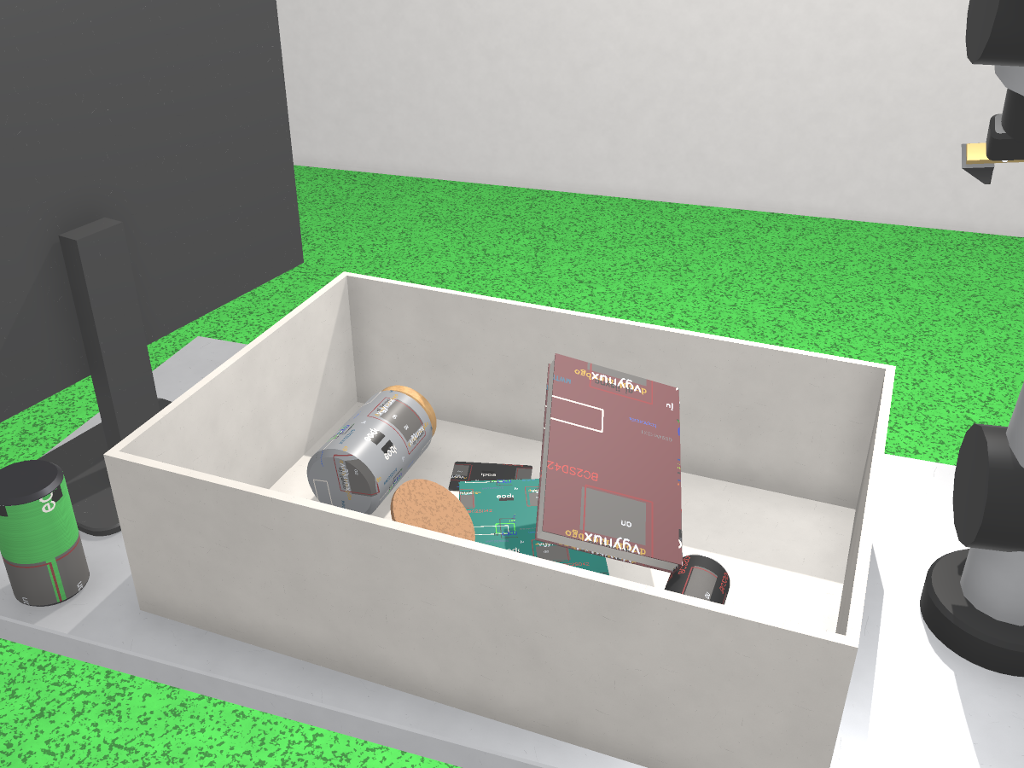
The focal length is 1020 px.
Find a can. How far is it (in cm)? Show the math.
Location: (40, 534)
Edges: (18, 462), (56, 604)
Span in pixels = sqrt((56 - 18)^2 + (604 - 462)^2) = 147 px
Physical span: about 13.3 cm
Distance = focal length * physical span / span in pixels = 1020 * 13.3 / 147 = 92.3 cm
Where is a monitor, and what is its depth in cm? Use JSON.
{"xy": [131, 199], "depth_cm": 103.2}
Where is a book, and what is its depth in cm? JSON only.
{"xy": [611, 466], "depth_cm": 92.5}
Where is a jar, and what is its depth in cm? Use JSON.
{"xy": [372, 450], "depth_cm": 101.6}
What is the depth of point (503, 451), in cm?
114.8
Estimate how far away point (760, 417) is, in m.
1.049
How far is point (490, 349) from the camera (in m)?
1.132
